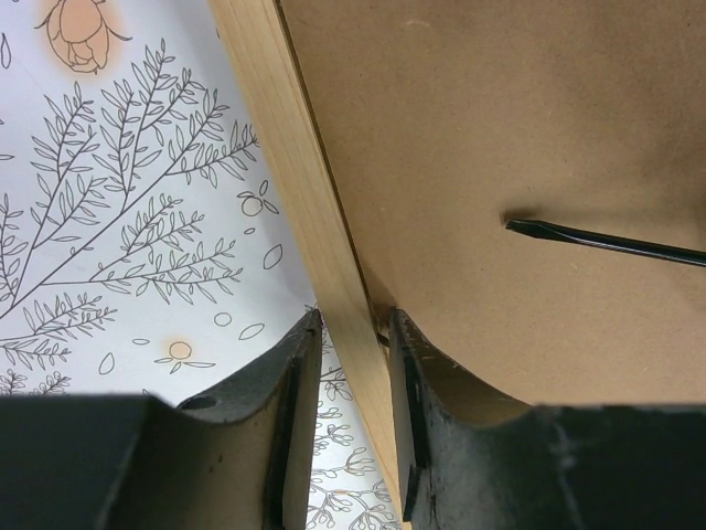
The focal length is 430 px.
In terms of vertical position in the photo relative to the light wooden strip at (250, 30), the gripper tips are further down.
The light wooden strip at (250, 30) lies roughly 3.7 inches from the fingertips.
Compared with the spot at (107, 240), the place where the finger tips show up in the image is lower.
